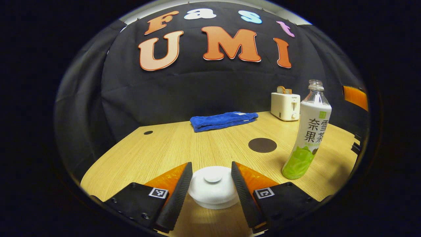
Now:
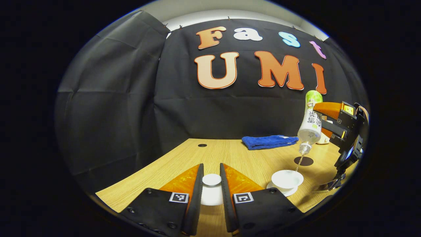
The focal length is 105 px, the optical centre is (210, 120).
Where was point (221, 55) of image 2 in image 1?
[165, 36]
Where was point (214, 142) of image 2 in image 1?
[161, 127]
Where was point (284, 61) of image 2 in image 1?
[237, 34]
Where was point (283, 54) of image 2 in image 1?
[236, 28]
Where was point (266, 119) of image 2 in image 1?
[215, 96]
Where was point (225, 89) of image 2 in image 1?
[167, 69]
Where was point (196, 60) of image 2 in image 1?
[139, 45]
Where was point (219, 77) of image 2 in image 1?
[160, 57]
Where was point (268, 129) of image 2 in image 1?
[220, 107]
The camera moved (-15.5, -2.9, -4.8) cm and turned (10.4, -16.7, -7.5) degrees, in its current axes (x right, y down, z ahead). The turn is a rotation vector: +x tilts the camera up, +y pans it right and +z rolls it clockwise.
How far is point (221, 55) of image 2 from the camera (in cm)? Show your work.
In image 1: (165, 36)
Lens distortion: too large to triangulate
Estimated depth ≈ 63.5 cm
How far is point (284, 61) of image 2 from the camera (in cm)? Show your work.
In image 1: (237, 34)
Lens distortion: too large to triangulate
Estimated depth ≈ 51.5 cm
